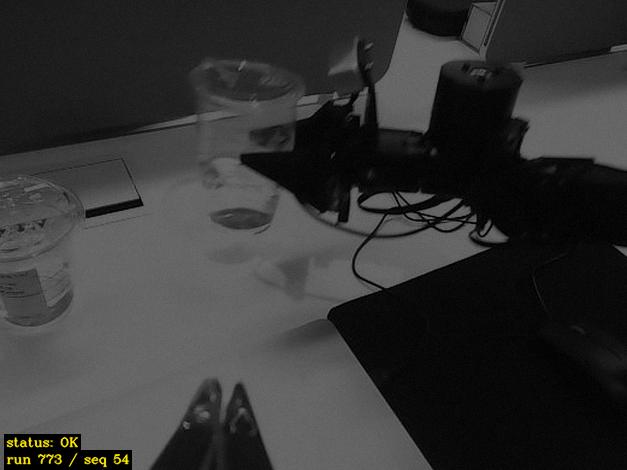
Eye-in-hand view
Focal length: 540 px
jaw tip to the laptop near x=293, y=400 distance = 352 mm.
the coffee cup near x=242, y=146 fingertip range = 366 mm.
